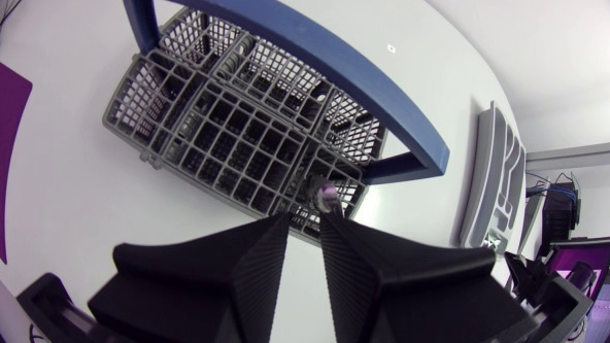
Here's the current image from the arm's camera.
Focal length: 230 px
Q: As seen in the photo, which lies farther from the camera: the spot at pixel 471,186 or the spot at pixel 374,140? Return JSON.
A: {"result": "spot at pixel 471,186"}
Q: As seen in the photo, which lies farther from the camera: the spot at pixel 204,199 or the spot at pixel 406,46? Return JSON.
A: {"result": "spot at pixel 406,46"}
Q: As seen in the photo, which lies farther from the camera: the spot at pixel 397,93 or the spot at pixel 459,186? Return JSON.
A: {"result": "spot at pixel 459,186"}
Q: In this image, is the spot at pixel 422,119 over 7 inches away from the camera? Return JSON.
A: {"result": false}
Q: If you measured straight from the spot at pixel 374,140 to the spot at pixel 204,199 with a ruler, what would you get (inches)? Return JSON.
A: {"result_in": 7.9}
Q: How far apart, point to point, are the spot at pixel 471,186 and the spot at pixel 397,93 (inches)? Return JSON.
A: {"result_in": 19.1}
